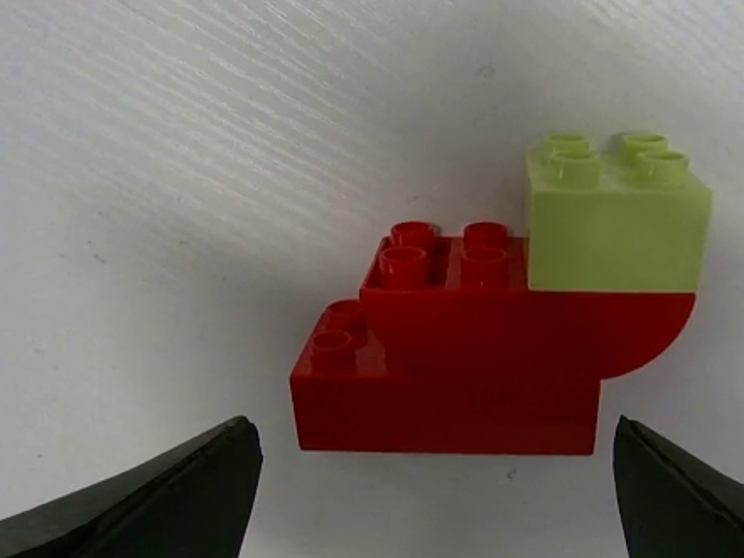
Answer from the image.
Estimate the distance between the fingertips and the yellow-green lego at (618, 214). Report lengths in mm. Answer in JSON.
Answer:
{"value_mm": 63}
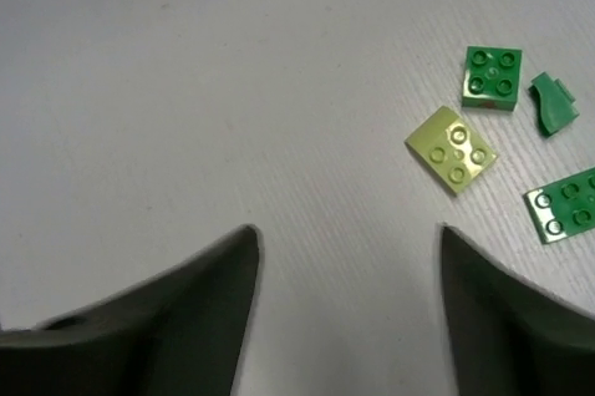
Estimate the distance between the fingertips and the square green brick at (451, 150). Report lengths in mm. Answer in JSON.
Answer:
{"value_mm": 144}
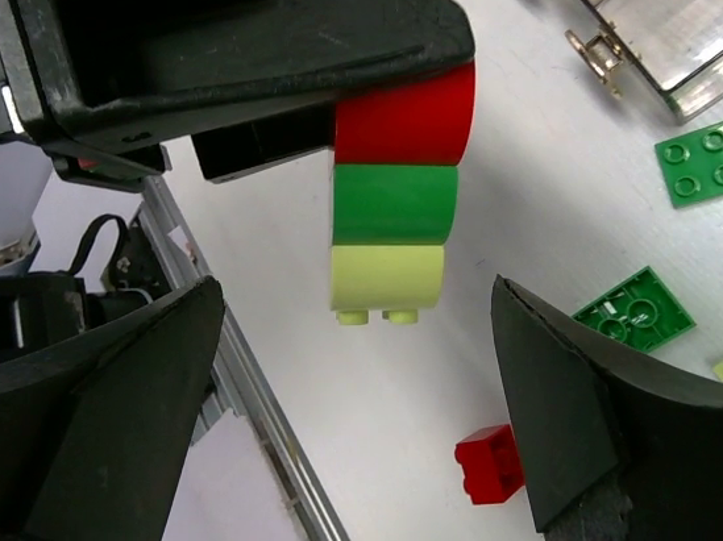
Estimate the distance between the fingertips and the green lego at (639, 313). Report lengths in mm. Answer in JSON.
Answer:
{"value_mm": 155}
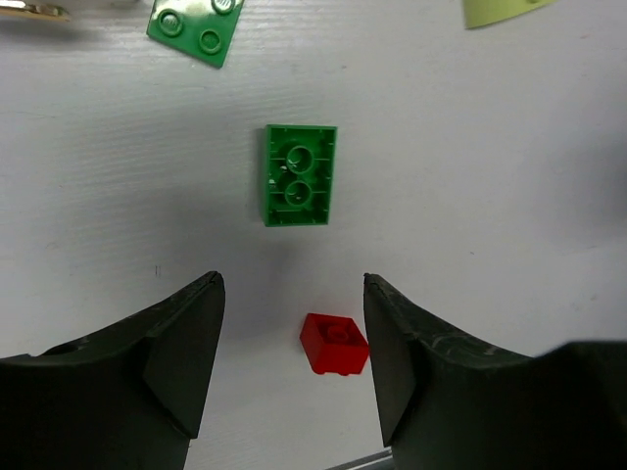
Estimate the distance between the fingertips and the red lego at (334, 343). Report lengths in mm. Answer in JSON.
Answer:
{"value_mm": 82}
